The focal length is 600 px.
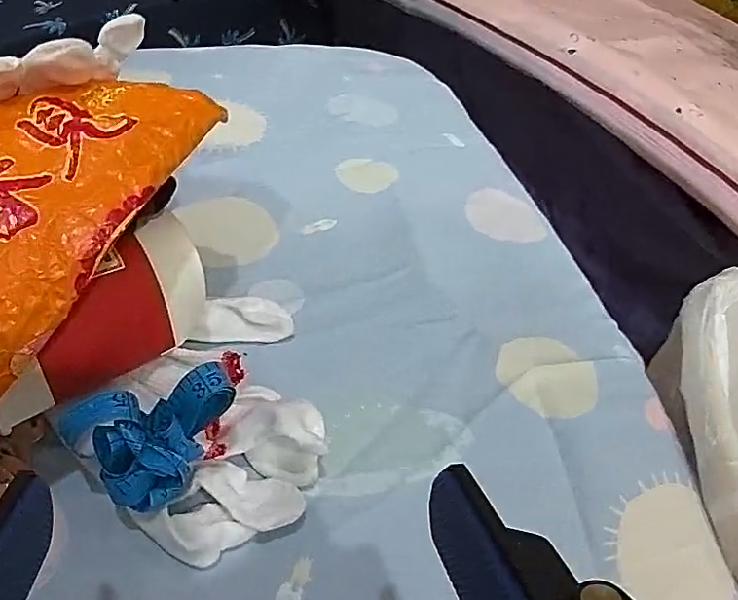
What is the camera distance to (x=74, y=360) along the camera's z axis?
0.554 ft

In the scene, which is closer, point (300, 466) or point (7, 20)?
point (300, 466)

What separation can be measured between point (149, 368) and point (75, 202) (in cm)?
7.0

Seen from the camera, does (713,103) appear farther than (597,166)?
No

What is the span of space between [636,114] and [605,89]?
32 mm

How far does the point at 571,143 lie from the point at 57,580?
0.615 m

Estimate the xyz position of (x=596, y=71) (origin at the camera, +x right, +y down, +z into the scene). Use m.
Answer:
(0.185, -0.176, 0.429)

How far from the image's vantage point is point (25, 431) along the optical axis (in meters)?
0.172

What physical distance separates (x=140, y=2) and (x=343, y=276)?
530 millimetres

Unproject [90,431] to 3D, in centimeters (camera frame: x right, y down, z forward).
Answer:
(-7.9, 3.8, 15.6)

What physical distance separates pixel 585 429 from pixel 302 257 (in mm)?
144

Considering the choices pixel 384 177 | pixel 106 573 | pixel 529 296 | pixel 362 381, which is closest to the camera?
pixel 106 573

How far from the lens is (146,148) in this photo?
0.541 ft

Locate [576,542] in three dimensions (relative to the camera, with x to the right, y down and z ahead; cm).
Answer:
(7.7, 8.3, 19.4)

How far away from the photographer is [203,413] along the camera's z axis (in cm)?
17.1

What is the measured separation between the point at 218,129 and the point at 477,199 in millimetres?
156

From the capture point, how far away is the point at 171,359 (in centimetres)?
20.2

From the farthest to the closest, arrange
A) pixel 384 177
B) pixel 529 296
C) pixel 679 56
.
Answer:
pixel 679 56 → pixel 384 177 → pixel 529 296

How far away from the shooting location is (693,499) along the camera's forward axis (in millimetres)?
211

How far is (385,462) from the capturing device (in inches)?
8.08

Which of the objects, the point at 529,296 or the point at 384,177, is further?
the point at 384,177

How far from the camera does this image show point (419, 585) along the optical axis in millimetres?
176

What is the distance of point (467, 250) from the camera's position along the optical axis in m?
0.295
